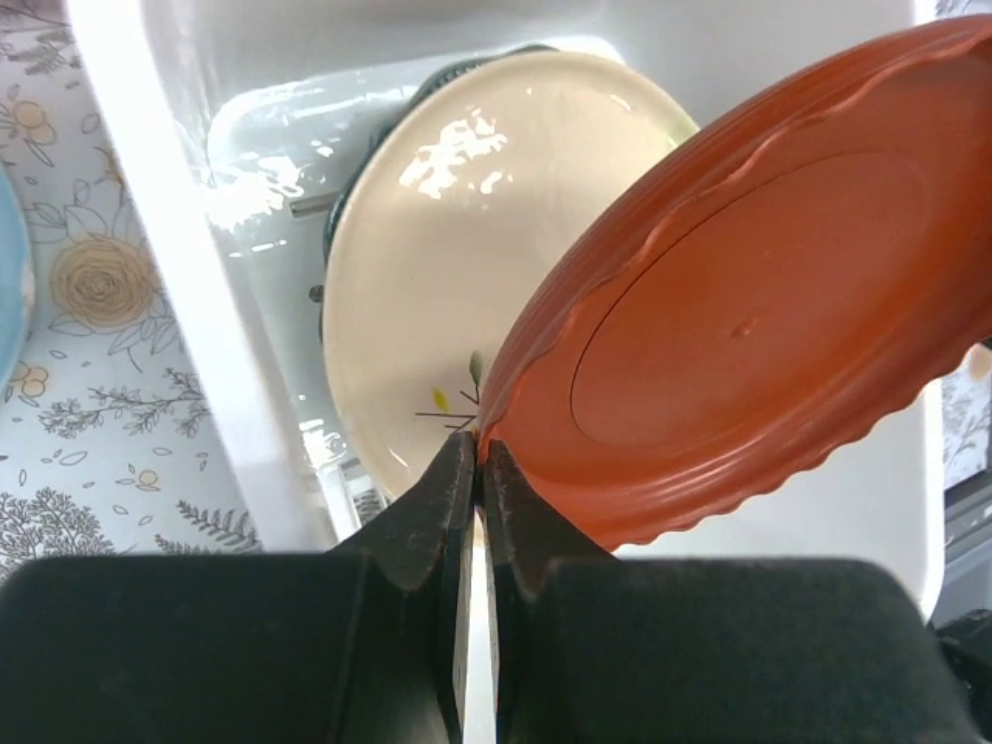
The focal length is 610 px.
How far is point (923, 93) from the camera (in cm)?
12.2
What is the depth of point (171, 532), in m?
0.299
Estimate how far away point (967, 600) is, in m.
0.668
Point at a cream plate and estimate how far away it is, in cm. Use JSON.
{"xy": [465, 264], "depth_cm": 23.9}
